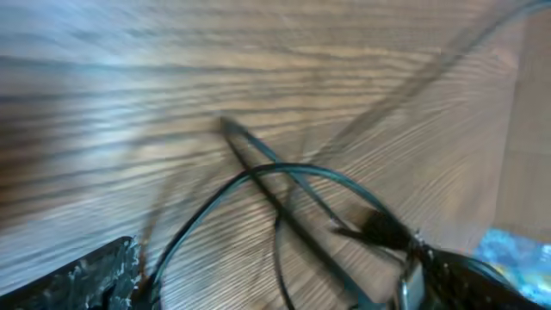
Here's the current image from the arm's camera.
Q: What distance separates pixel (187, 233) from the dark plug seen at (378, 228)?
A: ~21.2 centimeters.
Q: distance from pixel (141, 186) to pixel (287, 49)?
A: ~11.2 centimeters.
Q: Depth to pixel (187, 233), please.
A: ~14.5 centimeters.
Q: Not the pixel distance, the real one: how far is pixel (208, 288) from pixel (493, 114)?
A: ~60.8 centimeters.
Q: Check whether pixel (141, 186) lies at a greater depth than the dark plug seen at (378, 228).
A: No.
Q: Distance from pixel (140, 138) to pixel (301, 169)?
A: ~10.8 centimeters.
